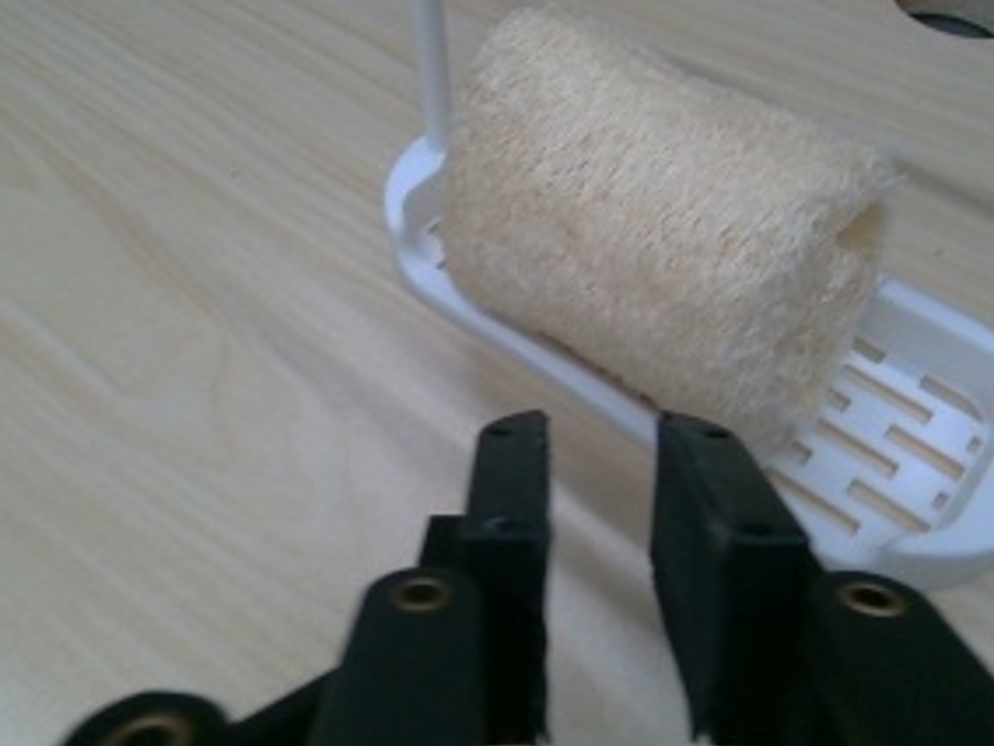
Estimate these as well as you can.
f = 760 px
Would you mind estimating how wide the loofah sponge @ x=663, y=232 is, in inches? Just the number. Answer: 2.1
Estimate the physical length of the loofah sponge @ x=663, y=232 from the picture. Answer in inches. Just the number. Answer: 3.4
